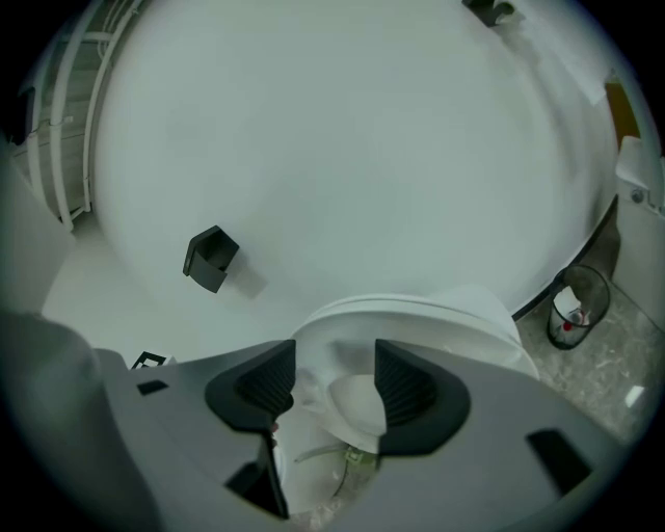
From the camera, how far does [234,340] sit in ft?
2.359

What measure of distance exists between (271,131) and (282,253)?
0.298 metres

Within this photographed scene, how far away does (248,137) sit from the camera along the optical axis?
27.4 centimetres

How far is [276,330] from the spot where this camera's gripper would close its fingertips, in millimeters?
594

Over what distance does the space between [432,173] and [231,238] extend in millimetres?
544

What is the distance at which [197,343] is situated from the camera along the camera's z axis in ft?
2.960

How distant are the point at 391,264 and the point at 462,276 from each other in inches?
9.00

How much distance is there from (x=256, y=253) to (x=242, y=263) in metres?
0.075

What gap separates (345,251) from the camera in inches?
15.37

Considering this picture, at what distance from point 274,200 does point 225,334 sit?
2.509 feet

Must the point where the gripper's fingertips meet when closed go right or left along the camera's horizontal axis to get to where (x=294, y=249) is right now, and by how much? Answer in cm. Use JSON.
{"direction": "left", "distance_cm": 9.1}

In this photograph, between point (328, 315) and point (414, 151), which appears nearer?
point (328, 315)

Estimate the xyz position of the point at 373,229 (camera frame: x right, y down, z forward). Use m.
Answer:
(0.097, -0.082, 0.351)

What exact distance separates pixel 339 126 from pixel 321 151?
0.203ft

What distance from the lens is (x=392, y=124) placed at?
0.234 m

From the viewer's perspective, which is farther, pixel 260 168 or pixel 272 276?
pixel 272 276

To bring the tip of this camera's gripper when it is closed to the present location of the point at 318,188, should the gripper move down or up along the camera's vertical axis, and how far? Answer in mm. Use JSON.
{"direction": "up", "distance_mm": 218}

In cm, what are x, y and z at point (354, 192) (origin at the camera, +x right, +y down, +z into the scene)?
(4.9, -15.3, 31.6)

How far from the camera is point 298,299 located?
502 mm

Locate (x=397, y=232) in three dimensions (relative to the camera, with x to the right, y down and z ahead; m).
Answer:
(0.153, -0.075, 0.345)

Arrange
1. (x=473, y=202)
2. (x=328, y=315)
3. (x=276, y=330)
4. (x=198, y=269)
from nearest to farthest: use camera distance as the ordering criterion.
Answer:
(x=328, y=315) → (x=473, y=202) → (x=198, y=269) → (x=276, y=330)

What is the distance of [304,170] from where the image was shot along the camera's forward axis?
30.5 centimetres

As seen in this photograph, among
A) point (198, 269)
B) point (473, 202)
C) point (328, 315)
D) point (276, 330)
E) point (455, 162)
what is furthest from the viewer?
point (276, 330)

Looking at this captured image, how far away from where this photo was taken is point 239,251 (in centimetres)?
43.9

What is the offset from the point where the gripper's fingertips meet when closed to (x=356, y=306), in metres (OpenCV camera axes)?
(0.030, -0.015, 0.035)

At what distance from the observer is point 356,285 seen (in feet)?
1.437

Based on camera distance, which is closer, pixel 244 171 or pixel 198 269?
pixel 244 171
